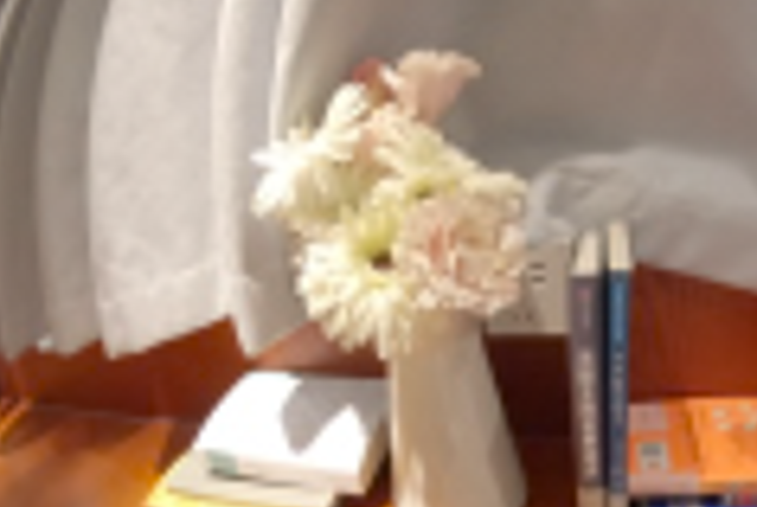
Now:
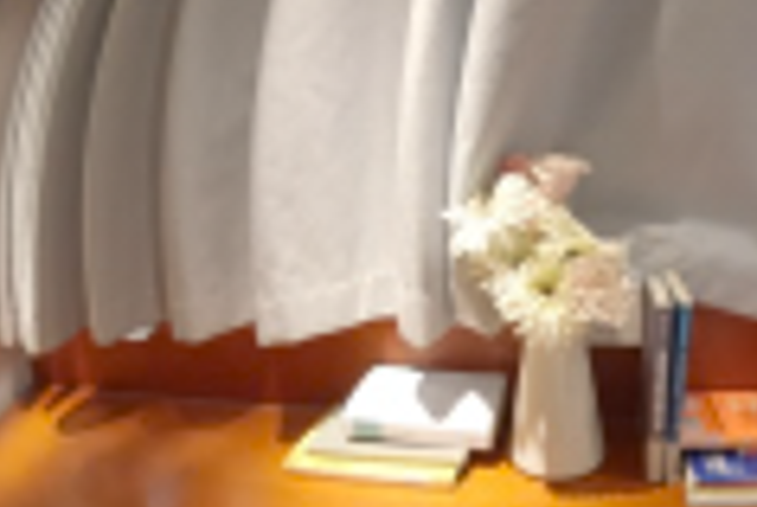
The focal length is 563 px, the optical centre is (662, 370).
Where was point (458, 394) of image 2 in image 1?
[330, 414]
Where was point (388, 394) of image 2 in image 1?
[248, 415]
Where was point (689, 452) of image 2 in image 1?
[645, 503]
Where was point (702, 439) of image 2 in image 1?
[666, 481]
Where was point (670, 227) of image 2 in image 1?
[616, 158]
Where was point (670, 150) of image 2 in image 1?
[612, 43]
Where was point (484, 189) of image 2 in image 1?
[314, 114]
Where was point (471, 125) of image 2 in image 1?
[294, 24]
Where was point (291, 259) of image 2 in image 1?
[129, 246]
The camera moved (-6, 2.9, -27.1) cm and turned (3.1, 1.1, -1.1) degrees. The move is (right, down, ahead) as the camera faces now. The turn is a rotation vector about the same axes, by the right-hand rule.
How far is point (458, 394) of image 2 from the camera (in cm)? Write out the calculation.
Match in image 1: (330, 414)
Lens distortion: too large to triangulate
Depth ≈ 76.5 cm
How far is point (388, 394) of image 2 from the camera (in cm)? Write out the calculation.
Match in image 1: (248, 415)
Lens distortion: too large to triangulate
Depth ≈ 74.5 cm
